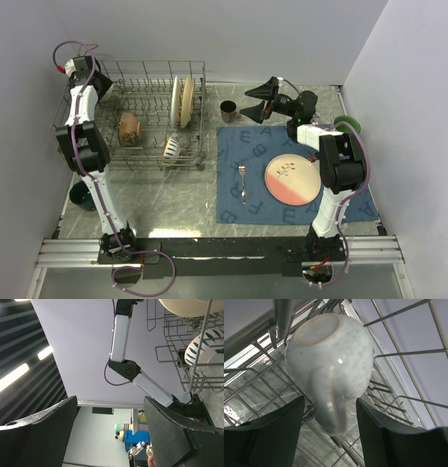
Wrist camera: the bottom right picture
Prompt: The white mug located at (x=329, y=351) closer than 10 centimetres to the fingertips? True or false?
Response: true

